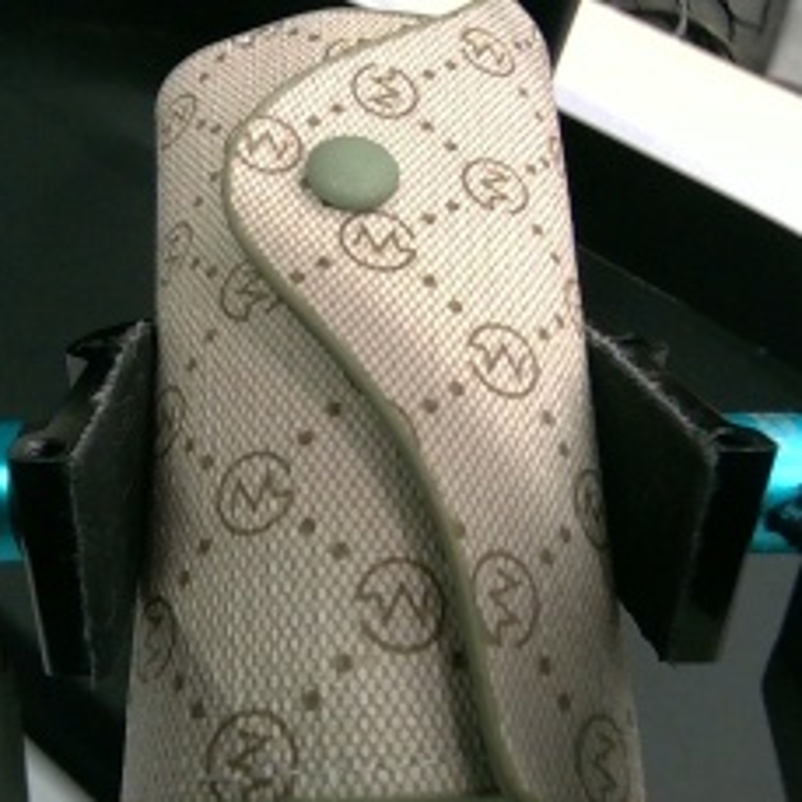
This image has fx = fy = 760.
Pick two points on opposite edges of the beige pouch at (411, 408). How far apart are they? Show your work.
Real span ~ 5.1 cm
Edges: (159, 411), (590, 407)
Span in pixels = sqrt((590 - 159)**2 + (411 - 407)**2) = 431 px
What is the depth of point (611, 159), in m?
0.161
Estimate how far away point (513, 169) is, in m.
0.095
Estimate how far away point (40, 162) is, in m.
0.182
